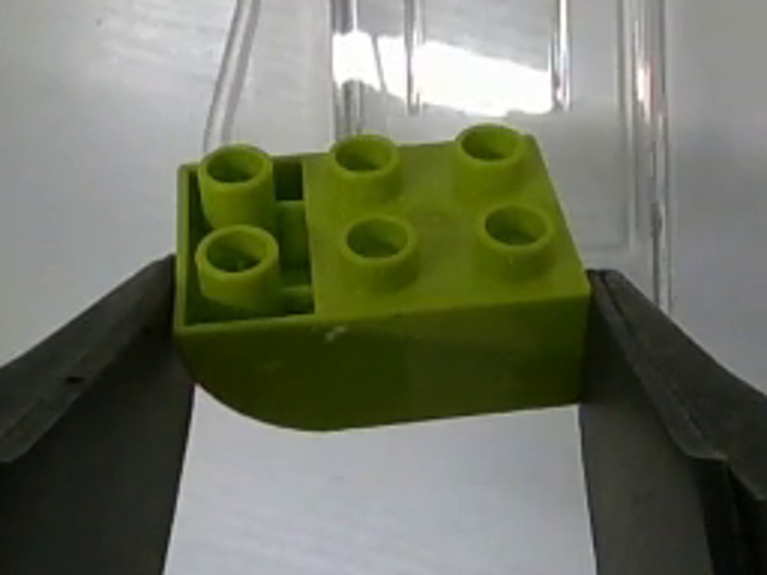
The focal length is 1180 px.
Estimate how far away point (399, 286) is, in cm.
13.3
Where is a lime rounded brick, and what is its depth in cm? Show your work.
Location: (382, 288)
Opposite edges: (178, 298), (580, 262)
Apparent span = sqrt((580 - 178)^2 + (298 - 262)^2) = 404 px
True span: about 4.6 cm
Depth = focal length * true span / apparent span = 1180 * 4.6 / 404 = 13.4 cm
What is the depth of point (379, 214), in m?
0.139
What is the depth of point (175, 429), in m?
0.138
